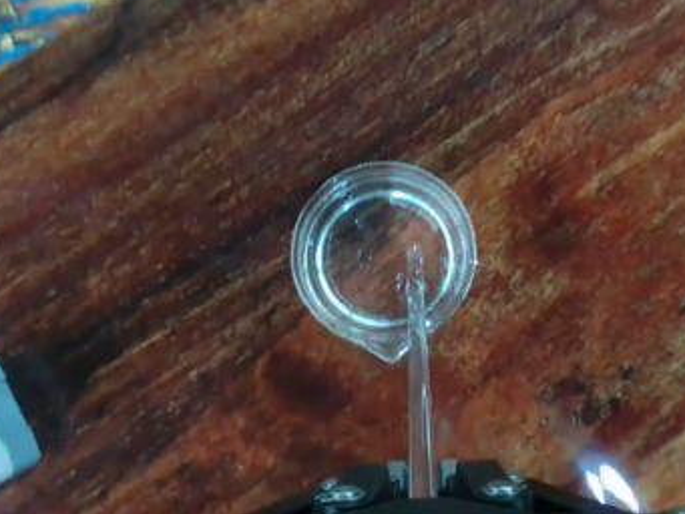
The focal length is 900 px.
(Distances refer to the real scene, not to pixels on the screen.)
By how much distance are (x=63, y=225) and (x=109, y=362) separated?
82mm

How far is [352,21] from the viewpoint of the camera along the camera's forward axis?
53.3cm

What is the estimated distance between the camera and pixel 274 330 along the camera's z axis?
0.528 meters

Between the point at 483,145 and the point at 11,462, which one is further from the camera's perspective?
the point at 483,145

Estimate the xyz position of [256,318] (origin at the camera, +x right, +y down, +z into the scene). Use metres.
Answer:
(-0.049, 0.035, 0.529)

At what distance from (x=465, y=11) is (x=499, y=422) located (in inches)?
9.53

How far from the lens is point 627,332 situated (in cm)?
51.7

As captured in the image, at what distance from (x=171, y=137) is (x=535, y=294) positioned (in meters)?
0.230

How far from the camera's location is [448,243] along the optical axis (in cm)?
49.6

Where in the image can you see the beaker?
[384, 258]

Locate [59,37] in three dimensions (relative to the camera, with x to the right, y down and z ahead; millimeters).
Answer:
(-163, -127, 543)

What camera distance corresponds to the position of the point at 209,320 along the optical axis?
531 mm

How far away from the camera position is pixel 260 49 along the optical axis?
0.536 metres

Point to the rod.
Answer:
(420, 372)

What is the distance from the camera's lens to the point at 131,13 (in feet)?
1.776

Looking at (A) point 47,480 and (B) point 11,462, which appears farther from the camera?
(A) point 47,480

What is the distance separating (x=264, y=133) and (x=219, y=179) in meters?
0.037

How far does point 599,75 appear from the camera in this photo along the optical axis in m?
0.523

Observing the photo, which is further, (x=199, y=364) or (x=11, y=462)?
(x=199, y=364)
